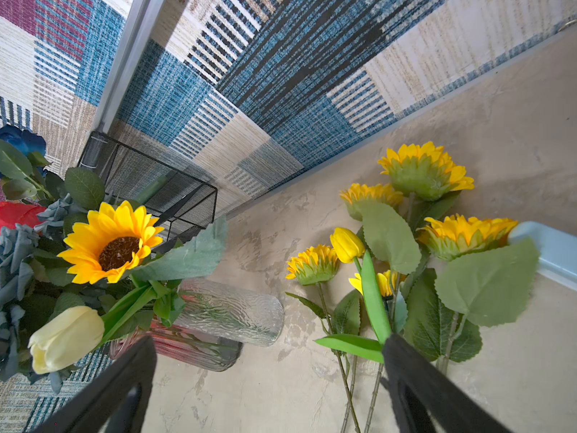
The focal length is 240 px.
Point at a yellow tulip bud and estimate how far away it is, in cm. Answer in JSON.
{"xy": [68, 337], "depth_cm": 16.6}
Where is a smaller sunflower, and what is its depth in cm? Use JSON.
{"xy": [380, 193], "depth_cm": 33.2}
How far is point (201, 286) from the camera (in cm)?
37.2
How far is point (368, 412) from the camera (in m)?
0.289
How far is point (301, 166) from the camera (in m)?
0.581
